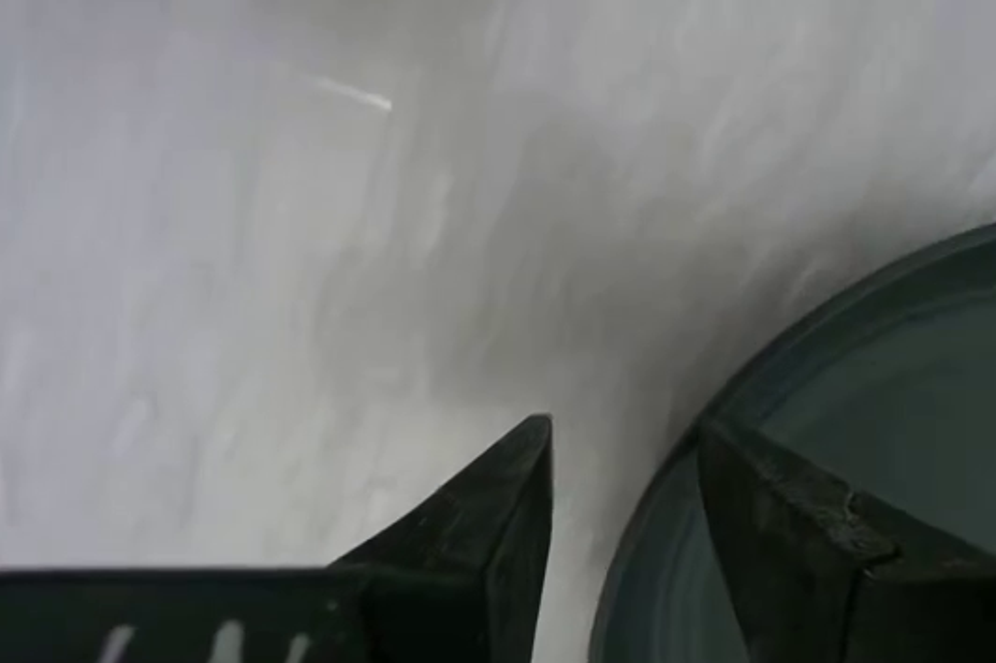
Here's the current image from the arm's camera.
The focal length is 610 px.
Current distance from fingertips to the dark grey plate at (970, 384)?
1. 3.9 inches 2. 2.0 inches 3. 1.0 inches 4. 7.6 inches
1.
